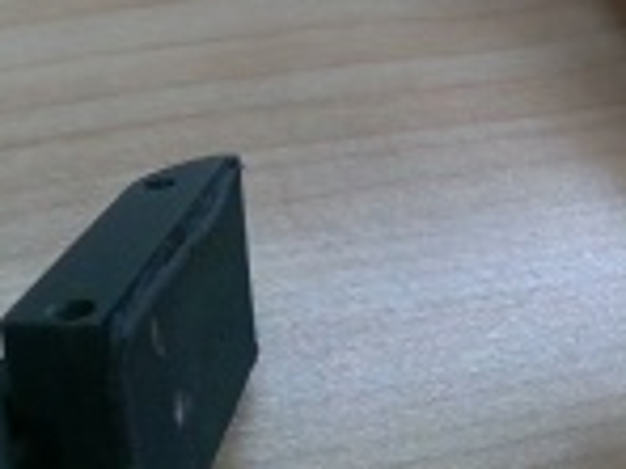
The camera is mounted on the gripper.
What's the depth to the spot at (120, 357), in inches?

2.7 inches

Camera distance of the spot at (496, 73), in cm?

13.8 centimeters

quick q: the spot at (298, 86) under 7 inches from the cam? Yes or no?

Yes

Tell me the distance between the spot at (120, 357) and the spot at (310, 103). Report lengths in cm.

7.1 centimeters

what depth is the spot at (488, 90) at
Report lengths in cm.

13.7 centimeters

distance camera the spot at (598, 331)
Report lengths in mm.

121 millimeters

